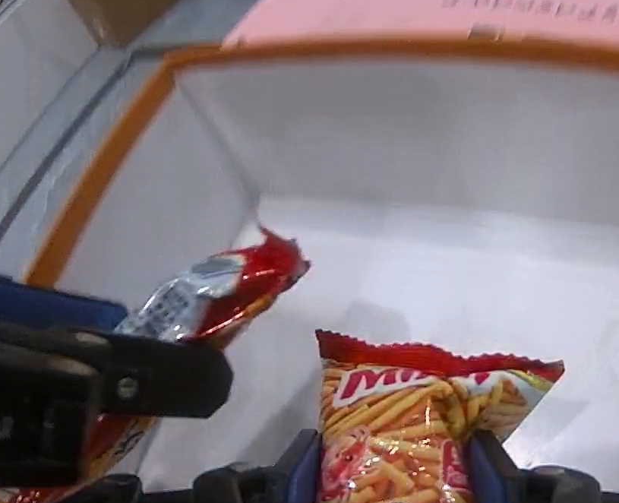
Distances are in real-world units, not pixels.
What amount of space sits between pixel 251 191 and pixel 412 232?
0.10 m

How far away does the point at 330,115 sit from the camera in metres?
0.26

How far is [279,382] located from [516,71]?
180 millimetres

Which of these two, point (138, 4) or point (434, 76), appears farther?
point (138, 4)

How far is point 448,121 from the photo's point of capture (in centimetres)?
23.7

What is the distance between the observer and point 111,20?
146.2 cm

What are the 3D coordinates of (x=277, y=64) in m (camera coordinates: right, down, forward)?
(-0.016, -0.083, 0.245)

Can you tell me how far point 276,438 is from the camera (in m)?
0.26

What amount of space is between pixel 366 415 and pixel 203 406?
1.56 inches

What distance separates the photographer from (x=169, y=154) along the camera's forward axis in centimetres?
28.2

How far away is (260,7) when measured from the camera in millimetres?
510

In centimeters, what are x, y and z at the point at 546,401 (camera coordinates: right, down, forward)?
(10.1, 6.4, 22.4)

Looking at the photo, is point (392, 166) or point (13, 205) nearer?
point (392, 166)

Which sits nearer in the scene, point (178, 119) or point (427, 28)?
point (178, 119)

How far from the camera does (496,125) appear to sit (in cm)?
22.7

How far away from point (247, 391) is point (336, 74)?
0.517 ft

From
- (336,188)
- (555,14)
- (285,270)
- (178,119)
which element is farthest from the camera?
(555,14)

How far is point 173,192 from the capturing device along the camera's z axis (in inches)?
11.36

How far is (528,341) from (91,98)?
56.64 inches

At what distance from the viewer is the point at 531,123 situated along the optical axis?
21.9cm

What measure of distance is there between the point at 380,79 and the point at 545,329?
0.438 ft

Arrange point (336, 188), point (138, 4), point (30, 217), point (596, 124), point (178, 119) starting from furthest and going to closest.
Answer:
point (138, 4), point (30, 217), point (336, 188), point (178, 119), point (596, 124)

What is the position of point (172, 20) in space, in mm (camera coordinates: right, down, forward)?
(-406, -656, 1505)
